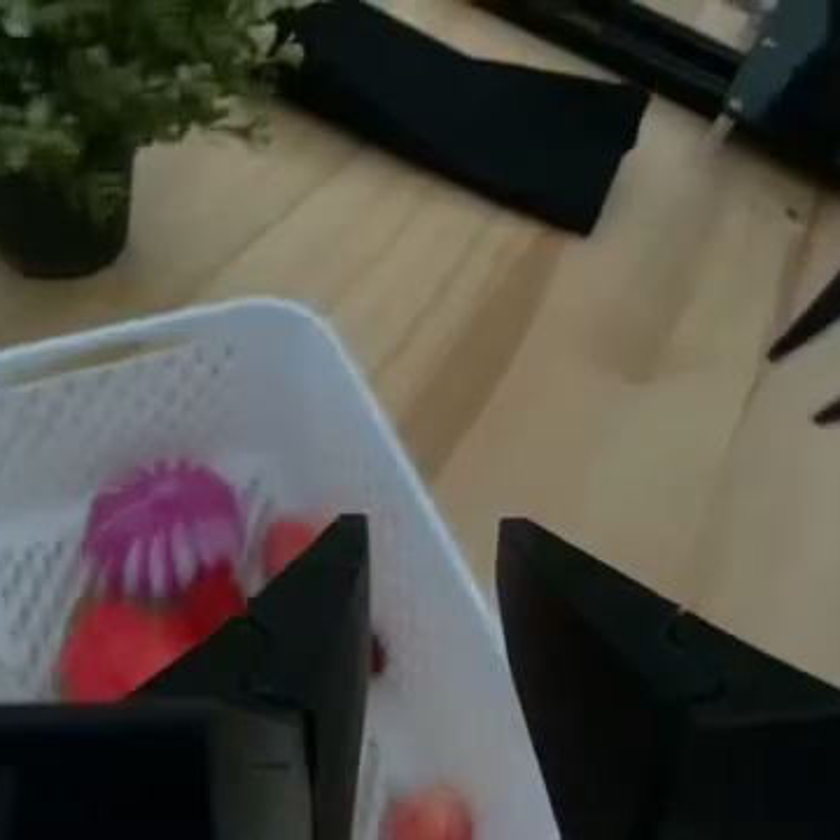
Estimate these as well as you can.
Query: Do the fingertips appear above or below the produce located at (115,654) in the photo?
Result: Above.
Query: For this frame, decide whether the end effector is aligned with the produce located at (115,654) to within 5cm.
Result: No.
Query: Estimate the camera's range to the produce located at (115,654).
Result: ~21.8cm.
